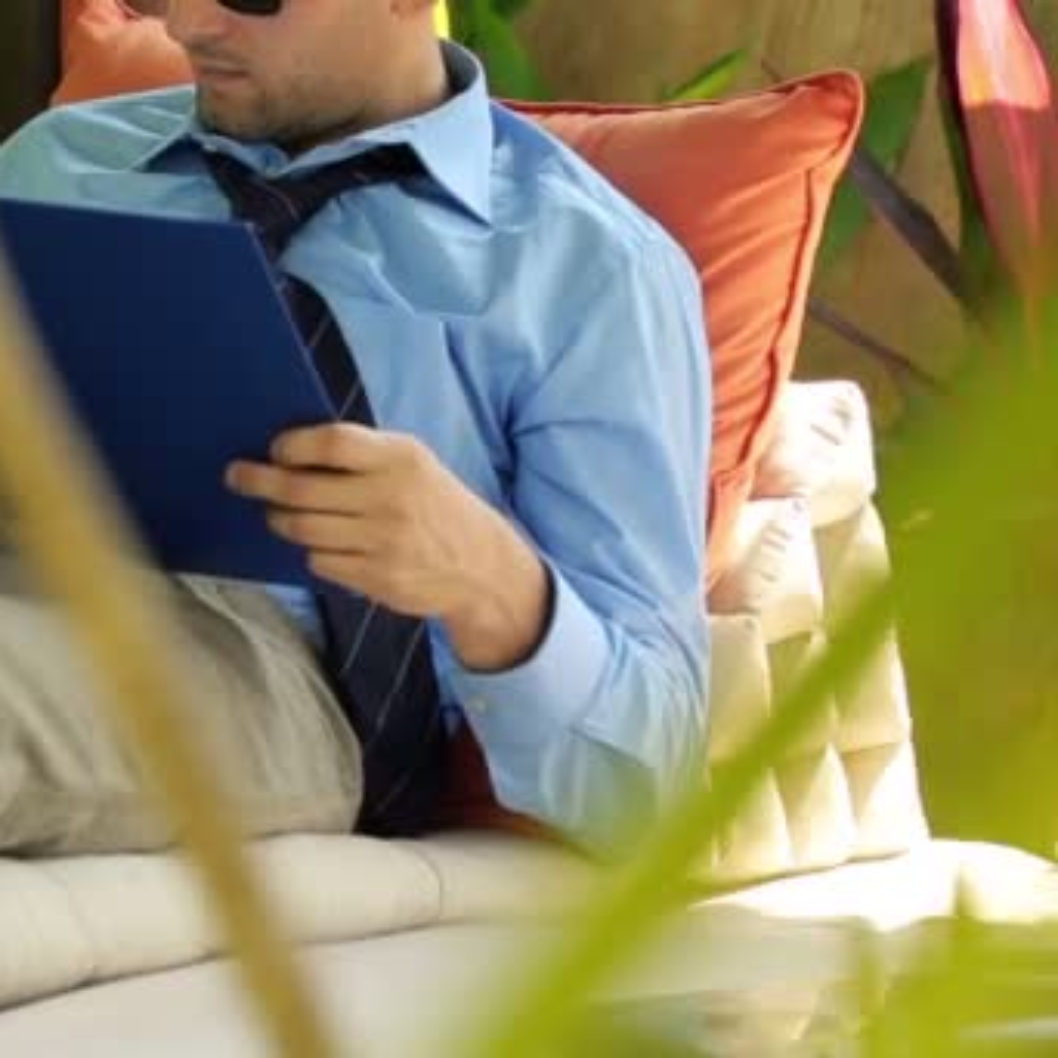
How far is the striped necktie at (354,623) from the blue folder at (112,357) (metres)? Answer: 0.462 m
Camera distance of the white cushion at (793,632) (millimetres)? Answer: 2949 mm
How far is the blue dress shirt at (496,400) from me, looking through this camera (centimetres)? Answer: 288.6 cm
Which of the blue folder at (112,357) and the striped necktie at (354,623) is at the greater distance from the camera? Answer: The striped necktie
